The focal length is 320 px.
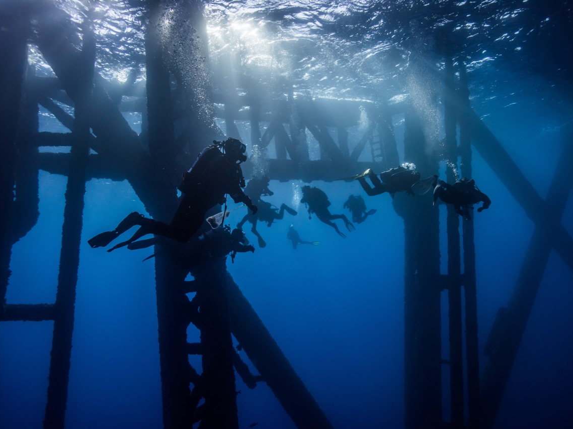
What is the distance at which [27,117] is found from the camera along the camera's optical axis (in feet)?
19.0

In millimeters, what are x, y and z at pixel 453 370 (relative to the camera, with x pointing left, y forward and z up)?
(-3174, 6025, -2984)

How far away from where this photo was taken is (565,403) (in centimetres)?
3890

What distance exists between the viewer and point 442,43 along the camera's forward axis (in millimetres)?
8445

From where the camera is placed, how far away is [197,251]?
4.17 metres

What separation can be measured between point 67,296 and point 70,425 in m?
78.8

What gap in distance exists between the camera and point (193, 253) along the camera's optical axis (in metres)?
4.16

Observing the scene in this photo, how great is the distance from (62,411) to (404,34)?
36.8 ft

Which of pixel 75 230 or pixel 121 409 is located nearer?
pixel 75 230

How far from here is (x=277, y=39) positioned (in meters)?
9.36

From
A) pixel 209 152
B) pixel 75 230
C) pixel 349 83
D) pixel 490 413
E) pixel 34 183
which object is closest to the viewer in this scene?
pixel 209 152

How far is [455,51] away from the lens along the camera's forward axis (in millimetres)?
9894

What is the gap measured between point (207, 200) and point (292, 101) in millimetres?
5281

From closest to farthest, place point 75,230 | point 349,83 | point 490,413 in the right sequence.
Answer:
1. point 75,230
2. point 490,413
3. point 349,83

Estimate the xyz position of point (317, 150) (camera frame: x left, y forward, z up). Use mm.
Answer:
(-2364, 24479, 4914)

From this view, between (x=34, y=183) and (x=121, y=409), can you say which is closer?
(x=34, y=183)

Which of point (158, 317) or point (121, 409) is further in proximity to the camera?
point (121, 409)

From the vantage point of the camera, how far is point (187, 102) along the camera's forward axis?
5382mm

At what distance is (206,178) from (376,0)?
7230 mm

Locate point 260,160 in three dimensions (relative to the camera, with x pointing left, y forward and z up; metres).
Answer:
(0.60, 7.51, 1.27)

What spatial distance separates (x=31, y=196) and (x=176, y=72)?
328cm

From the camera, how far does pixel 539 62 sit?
36.8 ft

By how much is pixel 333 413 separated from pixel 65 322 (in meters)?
66.1
